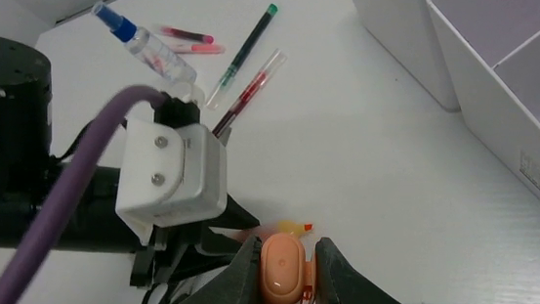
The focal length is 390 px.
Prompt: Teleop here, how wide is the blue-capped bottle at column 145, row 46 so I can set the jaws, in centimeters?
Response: 3

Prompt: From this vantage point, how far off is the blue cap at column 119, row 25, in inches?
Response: 15

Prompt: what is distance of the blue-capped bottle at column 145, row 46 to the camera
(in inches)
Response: 16

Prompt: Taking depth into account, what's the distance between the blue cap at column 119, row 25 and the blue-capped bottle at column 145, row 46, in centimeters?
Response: 3

